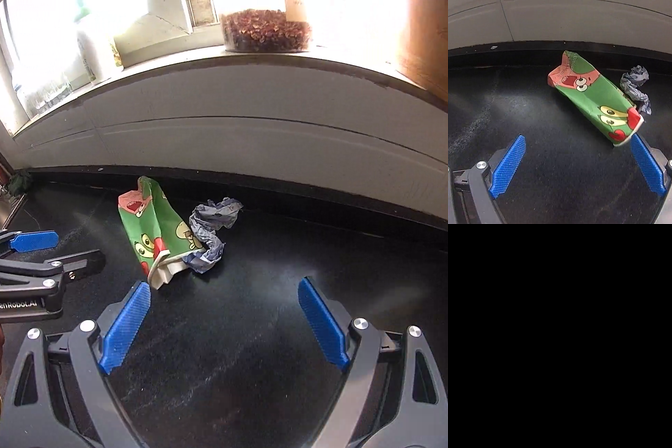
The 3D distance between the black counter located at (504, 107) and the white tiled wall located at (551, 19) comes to 14.2 cm.
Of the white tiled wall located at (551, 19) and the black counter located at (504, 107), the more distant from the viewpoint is the black counter.
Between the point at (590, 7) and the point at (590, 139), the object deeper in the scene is the point at (590, 139).
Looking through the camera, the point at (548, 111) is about 20.8 cm away.
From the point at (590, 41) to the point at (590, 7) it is 6.1 cm.
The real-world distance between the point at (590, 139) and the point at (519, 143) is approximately 11.0 cm.
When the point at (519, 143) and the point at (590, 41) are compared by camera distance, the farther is the point at (590, 41).
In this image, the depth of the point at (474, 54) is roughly 20.5 cm.
